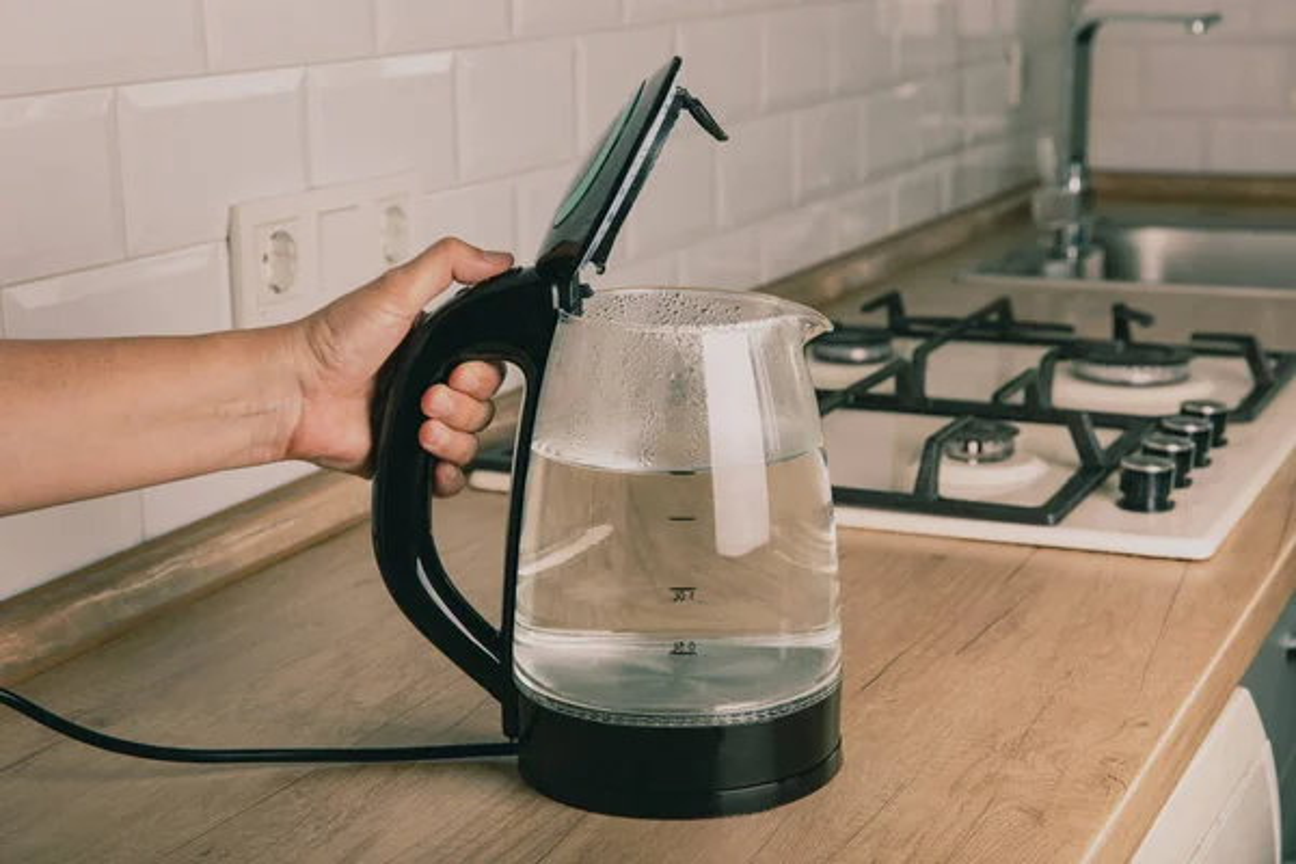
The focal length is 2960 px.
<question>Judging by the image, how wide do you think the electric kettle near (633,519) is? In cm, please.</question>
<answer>21.8 centimeters</answer>
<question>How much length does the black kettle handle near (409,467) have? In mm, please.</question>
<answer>217 millimeters</answer>
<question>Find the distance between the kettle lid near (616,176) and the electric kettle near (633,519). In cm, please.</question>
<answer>16.3 centimeters</answer>
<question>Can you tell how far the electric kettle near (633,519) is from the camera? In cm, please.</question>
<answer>139.3 centimeters</answer>
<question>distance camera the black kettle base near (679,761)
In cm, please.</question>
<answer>141.8 centimeters</answer>
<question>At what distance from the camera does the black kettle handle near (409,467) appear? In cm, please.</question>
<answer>144.0 centimeters</answer>
